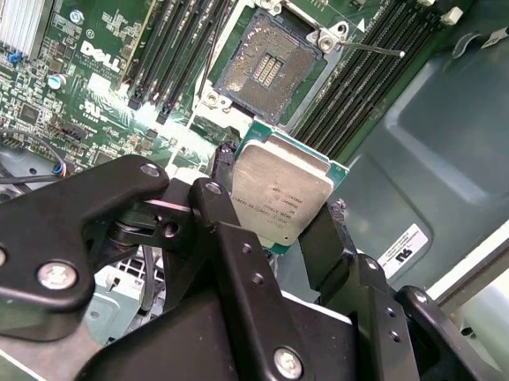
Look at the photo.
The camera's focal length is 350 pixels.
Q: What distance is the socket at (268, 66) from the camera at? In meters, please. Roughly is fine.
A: 0.24 m
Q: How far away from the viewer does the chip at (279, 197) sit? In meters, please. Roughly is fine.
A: 0.15 m
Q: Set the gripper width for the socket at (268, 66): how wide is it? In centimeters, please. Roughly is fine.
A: 5 cm
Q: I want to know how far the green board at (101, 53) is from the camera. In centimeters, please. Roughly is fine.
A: 23 cm
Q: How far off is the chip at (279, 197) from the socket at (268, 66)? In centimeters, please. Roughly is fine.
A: 13 cm
